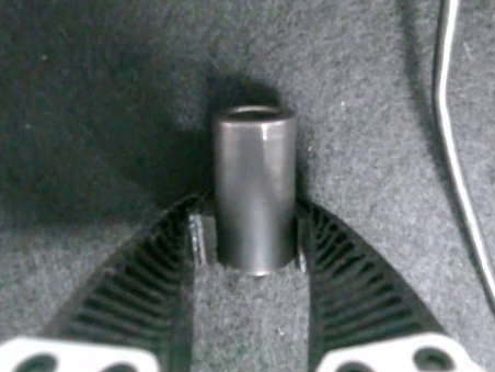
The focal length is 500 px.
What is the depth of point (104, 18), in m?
0.119
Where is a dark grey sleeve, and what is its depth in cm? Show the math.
Location: (255, 184)
Edge pixels: (254, 105), (254, 275)
Size in pixels = 275 − 105 = 170 px
Actual size ≈ 3.8 cm
Distance from the camera = focal length × actual size / size in pixels = 500 × 3.8 / 170 = 11.2 cm
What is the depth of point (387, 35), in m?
0.121
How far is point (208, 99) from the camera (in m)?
0.122
